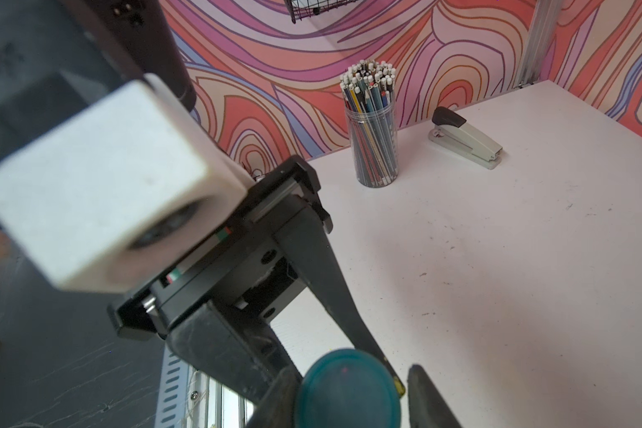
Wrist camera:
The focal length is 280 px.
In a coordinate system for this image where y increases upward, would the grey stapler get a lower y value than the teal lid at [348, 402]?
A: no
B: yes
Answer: A
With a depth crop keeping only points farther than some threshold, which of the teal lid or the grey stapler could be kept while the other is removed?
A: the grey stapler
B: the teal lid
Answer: A
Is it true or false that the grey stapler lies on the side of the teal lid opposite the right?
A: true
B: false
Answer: B
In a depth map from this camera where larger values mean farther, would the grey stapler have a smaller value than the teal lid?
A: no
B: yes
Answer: A
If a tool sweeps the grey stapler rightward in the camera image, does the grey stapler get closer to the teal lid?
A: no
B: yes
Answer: A
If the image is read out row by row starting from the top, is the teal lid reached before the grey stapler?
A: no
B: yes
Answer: A
